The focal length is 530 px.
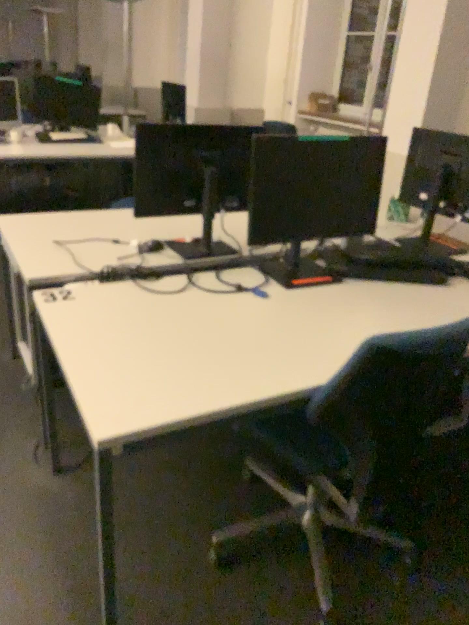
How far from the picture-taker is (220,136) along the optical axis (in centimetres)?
208

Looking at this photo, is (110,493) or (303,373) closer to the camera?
(303,373)

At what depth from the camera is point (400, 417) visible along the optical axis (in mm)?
1347

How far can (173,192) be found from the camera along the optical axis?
205 cm

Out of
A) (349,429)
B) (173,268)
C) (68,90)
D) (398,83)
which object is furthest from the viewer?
(68,90)

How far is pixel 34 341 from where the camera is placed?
193cm

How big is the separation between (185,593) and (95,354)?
31.2 inches

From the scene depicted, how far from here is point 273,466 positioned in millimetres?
2045

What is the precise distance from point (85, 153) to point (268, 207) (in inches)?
114

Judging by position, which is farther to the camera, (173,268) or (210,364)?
(173,268)

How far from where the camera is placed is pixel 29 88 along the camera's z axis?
4.23m

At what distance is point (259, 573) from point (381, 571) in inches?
15.4

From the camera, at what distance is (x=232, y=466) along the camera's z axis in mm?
2094

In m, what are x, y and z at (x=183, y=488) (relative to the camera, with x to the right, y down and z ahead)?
(-0.19, 0.68, 1.96)

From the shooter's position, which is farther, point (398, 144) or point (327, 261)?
point (398, 144)

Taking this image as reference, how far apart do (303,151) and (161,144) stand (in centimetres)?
55

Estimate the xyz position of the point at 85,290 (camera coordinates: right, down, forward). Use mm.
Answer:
(-487, -50, 1739)

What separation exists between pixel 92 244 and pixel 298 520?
1.31 meters

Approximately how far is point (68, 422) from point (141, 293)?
23.0 inches

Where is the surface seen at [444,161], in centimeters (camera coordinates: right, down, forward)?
(94, -64, 235)

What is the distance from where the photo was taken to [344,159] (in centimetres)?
186

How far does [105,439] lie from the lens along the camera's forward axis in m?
1.10

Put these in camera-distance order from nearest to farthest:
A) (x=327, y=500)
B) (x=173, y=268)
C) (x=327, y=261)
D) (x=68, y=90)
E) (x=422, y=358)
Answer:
(x=422, y=358), (x=327, y=500), (x=173, y=268), (x=327, y=261), (x=68, y=90)
